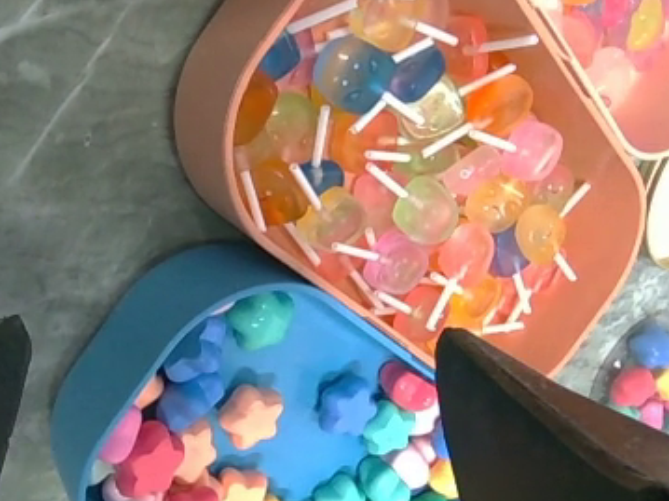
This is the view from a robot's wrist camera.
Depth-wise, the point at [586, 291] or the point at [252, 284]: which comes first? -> The point at [252, 284]
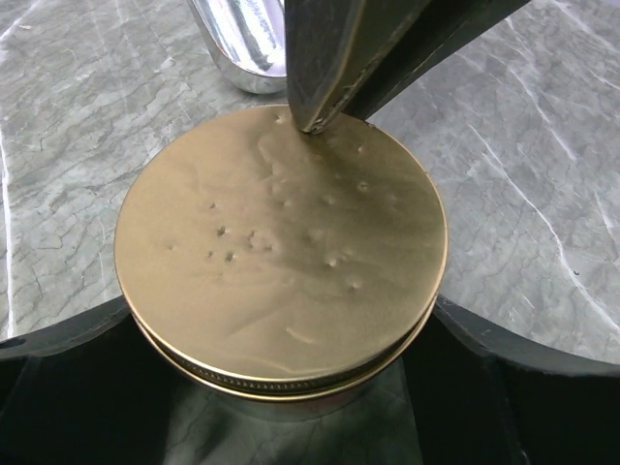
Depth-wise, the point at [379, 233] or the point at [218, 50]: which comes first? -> The point at [379, 233]
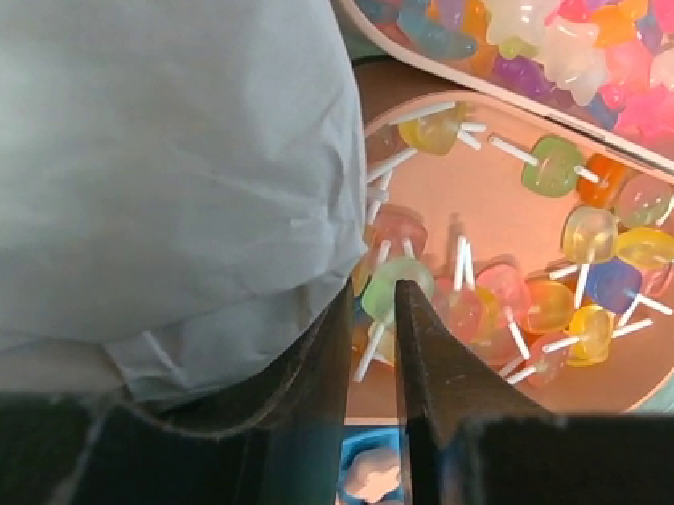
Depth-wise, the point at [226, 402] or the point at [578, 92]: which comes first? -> The point at [226, 402]
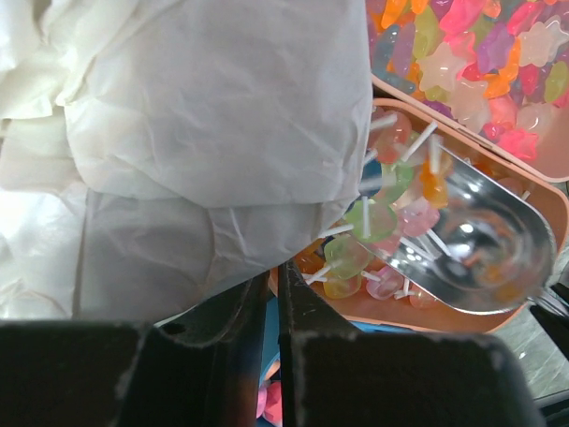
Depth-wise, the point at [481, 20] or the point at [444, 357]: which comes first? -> The point at [444, 357]
